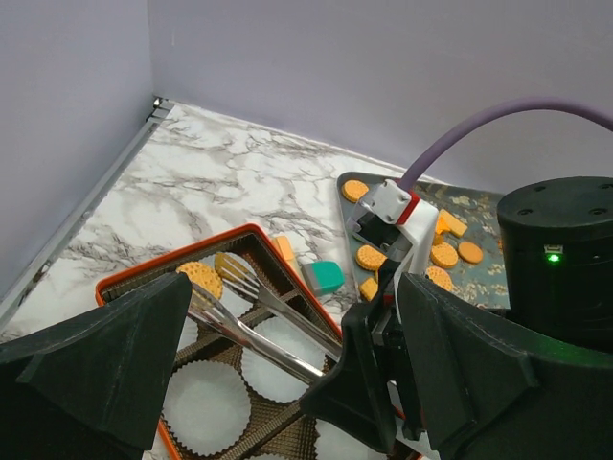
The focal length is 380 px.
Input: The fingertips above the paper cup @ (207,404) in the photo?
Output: yes
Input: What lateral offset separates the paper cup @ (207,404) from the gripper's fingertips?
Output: 99 mm to the left
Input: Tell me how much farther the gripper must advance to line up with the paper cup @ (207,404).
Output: 31 mm
